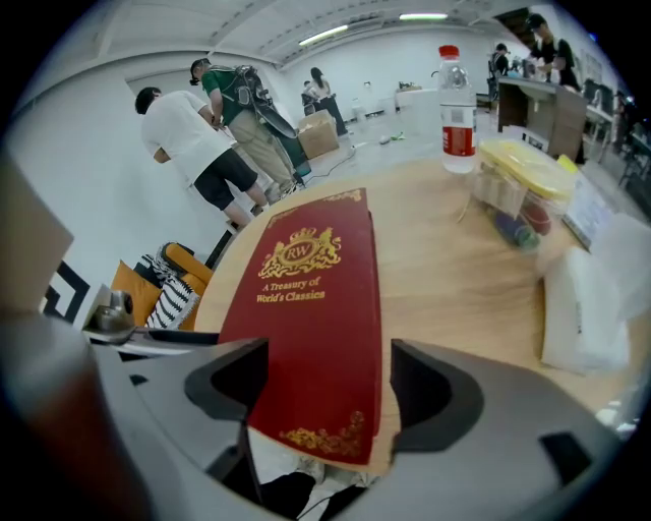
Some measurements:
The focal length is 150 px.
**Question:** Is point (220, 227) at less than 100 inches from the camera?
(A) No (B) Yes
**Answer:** (B) Yes

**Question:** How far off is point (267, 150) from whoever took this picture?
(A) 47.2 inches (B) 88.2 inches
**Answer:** (A) 47.2 inches

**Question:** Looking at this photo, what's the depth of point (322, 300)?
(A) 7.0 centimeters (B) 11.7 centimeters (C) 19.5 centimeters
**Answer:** (B) 11.7 centimeters

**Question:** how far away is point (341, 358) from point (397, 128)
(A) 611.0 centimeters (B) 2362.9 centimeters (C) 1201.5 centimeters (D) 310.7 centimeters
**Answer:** (D) 310.7 centimeters

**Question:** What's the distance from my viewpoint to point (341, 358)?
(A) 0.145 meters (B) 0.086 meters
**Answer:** (B) 0.086 meters

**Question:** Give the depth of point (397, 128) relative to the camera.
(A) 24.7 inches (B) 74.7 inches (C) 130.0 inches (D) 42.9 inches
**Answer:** (B) 74.7 inches

